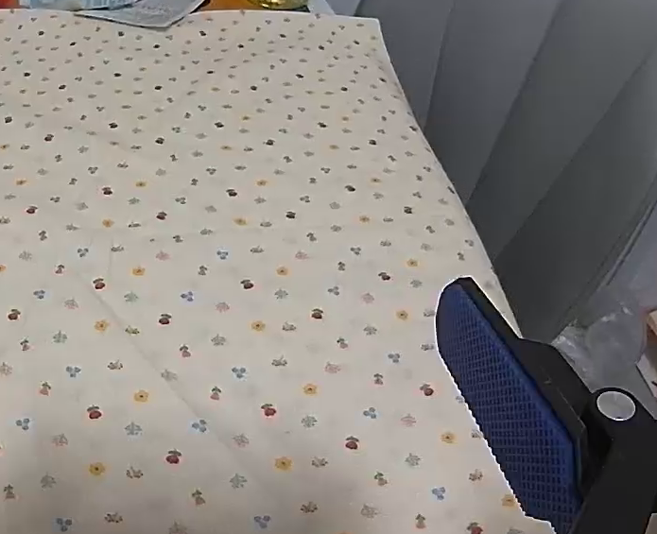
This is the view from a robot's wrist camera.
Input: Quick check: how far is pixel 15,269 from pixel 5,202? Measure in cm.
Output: They're about 6.5 cm apart.
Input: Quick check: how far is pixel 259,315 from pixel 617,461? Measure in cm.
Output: They're about 28.3 cm apart.
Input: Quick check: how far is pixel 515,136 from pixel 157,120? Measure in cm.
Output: They're about 47.3 cm apart.
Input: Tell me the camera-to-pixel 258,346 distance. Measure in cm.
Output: About 32.7 cm.
